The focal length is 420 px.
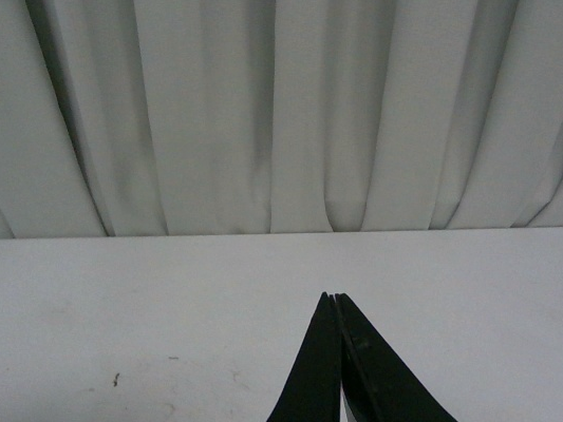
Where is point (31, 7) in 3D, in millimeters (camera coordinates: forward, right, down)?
(444, -267, -217)

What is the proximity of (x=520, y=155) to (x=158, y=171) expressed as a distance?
1.457 feet

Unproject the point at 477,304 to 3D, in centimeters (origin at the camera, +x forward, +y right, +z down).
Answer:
(48.1, 22.6, 10.8)

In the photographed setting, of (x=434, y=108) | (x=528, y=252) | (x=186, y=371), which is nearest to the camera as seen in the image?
(x=186, y=371)

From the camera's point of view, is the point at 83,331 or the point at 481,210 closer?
the point at 83,331

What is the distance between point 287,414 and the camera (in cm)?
6.5

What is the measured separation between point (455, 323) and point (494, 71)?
0.942 feet

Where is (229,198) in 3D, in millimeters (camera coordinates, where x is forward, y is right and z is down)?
(554, -68, -16)

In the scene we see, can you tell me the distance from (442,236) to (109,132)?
0.46m

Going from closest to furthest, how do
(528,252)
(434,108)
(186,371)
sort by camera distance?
1. (186,371)
2. (434,108)
3. (528,252)

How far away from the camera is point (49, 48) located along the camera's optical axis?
0.46 m

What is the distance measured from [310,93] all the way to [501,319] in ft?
1.07

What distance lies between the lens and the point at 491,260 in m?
0.55

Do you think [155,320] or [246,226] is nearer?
[155,320]

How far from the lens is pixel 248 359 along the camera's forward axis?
414 millimetres

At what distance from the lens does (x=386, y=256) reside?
555 mm

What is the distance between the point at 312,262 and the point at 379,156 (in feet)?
0.52

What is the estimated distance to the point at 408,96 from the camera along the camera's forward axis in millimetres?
459

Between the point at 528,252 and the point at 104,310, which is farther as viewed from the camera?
the point at 528,252

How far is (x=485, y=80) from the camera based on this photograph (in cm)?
47.7

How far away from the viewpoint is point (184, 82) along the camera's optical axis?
17.69 inches

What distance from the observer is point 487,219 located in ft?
1.94

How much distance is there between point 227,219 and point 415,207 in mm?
255
